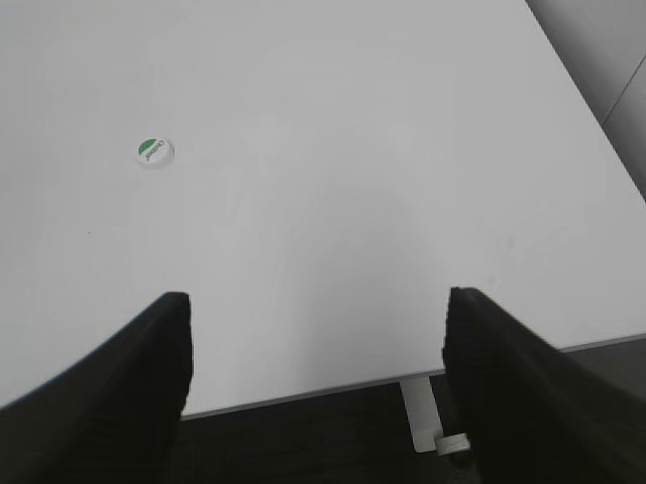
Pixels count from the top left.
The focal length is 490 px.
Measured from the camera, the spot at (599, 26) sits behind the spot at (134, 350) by 36.1 centimeters.
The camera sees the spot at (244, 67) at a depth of 49.0 centimeters.
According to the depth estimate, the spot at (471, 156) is 42.3 centimeters from the camera.
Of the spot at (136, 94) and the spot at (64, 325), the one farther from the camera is the spot at (136, 94).
